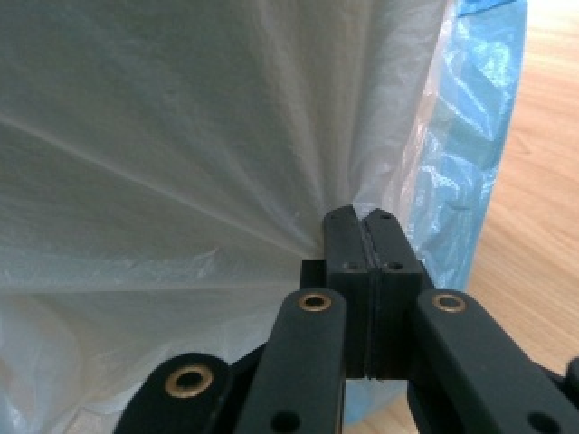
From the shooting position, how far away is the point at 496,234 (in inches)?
7.57

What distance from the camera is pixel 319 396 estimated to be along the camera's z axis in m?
0.05

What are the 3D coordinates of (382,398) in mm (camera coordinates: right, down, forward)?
(37, 71, 151)

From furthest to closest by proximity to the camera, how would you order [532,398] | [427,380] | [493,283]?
1. [493,283]
2. [427,380]
3. [532,398]

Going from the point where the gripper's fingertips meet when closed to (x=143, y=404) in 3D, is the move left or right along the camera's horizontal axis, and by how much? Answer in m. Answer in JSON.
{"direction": "left", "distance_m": 0.037}

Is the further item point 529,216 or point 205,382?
point 529,216

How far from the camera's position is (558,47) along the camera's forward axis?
29.8 cm

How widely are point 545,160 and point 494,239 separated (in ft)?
0.23

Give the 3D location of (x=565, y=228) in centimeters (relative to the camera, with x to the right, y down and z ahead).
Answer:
(13.9, 0.6, 18.5)

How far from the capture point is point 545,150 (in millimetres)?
224

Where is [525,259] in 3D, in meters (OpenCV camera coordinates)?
(0.113, 0.020, 0.179)

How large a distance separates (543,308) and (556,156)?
10.6 cm

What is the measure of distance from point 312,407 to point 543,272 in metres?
0.17

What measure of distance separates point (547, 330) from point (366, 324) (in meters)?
0.12

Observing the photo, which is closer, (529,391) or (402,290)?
(529,391)

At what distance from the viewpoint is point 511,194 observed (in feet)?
0.68

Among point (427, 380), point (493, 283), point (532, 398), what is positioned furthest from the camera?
point (493, 283)

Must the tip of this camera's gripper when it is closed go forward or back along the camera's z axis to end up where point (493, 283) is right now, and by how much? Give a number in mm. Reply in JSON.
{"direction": "forward", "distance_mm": 64}

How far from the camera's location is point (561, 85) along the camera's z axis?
264mm

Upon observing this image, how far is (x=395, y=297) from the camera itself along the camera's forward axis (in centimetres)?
7.5

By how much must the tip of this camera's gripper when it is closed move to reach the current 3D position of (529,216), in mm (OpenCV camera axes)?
(107, -7, 84)

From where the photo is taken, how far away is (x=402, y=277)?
0.243ft

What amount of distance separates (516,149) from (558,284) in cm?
9.8

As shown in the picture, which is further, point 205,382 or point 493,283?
point 493,283

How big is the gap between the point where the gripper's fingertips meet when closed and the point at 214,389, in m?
0.07

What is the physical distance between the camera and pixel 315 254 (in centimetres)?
14.1
